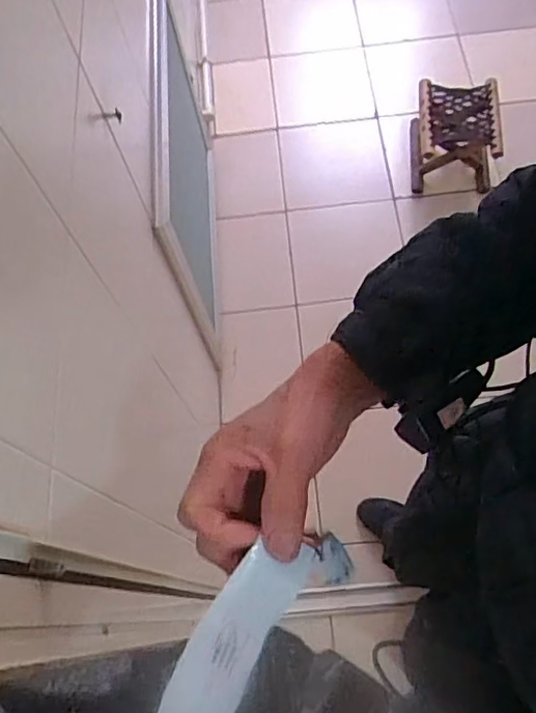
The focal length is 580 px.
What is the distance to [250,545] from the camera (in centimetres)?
31.7

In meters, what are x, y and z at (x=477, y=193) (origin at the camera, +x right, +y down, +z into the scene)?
(0.627, -0.488, 1.738)

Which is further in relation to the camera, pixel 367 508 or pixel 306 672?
pixel 367 508

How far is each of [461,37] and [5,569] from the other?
2159mm

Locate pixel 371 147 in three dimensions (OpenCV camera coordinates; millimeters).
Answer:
(331, -662, 1855)

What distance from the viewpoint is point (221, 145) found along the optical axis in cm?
192.8

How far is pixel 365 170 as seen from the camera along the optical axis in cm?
183.2

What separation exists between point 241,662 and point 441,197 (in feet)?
5.54

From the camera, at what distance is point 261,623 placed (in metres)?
0.31

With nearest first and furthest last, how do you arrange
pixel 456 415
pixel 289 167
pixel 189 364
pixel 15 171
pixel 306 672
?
pixel 306 672 → pixel 456 415 → pixel 15 171 → pixel 189 364 → pixel 289 167

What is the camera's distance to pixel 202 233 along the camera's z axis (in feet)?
6.69

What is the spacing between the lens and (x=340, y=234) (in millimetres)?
1816

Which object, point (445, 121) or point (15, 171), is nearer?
point (15, 171)

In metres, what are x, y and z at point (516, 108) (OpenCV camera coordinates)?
(0.798, -0.795, 1.866)

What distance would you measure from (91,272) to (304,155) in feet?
4.45

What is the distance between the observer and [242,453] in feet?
1.11

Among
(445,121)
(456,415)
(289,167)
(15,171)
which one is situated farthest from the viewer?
(289,167)

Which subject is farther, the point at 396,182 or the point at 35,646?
the point at 396,182

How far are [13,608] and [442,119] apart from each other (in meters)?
1.66

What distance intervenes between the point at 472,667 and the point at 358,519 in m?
1.03

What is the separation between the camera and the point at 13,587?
0.41 metres

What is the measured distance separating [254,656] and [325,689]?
0.05 metres

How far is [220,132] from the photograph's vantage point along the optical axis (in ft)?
6.28
